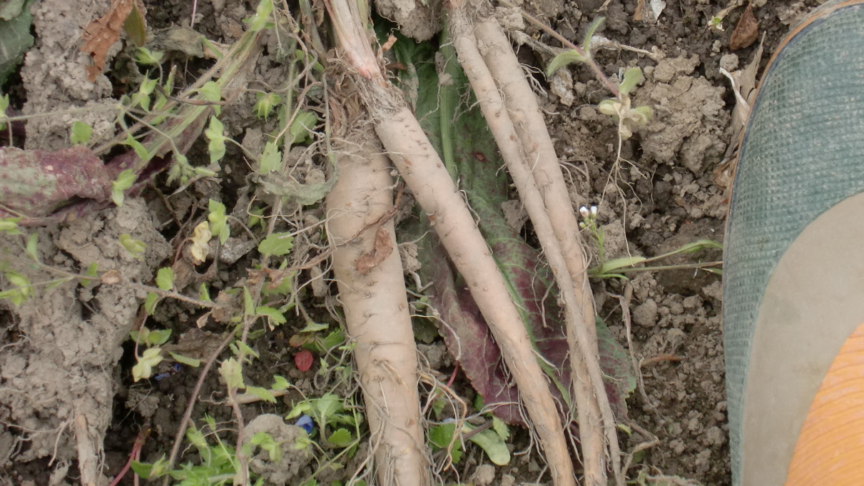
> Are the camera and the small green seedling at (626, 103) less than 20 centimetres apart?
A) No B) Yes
A)
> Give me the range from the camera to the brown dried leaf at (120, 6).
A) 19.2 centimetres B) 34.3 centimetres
B)
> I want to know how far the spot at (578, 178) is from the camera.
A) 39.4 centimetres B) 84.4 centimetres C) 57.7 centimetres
A)
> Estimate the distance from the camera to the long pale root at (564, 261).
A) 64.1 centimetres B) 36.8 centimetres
B)
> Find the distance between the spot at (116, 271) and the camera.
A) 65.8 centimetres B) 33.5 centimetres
B)
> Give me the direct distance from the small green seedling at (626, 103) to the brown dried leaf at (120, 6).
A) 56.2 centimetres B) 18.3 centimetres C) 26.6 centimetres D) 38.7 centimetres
B)
